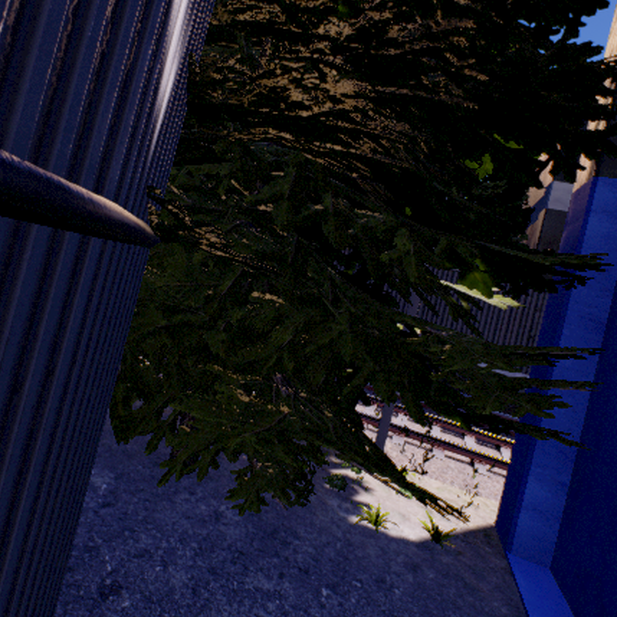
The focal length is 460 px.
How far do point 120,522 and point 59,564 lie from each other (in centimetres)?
220

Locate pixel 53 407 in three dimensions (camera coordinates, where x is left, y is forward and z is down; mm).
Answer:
(845, 1495, 322)

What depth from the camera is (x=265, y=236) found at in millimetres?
5105

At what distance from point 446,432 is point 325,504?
20.4 ft

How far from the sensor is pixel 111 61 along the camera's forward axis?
1.20 m

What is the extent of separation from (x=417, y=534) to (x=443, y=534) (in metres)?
0.32

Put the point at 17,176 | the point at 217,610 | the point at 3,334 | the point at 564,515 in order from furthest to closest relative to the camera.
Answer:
the point at 564,515 → the point at 217,610 → the point at 3,334 → the point at 17,176

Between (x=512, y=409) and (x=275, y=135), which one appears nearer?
(x=275, y=135)

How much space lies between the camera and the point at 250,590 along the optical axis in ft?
14.2

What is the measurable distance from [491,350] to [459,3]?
245 cm

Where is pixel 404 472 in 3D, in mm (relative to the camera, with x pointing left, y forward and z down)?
(-1583, 8287, 2722)

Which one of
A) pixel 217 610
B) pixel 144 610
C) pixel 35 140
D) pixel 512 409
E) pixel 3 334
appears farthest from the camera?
pixel 512 409

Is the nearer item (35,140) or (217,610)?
(35,140)

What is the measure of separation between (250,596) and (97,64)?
4.43m

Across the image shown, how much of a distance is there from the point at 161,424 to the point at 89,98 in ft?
14.3

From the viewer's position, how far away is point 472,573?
5816 mm

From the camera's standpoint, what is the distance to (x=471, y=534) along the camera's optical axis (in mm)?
6840

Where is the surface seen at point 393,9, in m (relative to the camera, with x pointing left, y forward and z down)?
(-0.51, 2.69, -1.84)

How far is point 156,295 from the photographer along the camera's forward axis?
12.2ft

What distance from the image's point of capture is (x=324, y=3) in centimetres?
260

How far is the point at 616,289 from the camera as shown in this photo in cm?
614

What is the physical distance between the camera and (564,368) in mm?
6344

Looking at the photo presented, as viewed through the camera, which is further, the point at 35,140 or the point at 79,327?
the point at 79,327
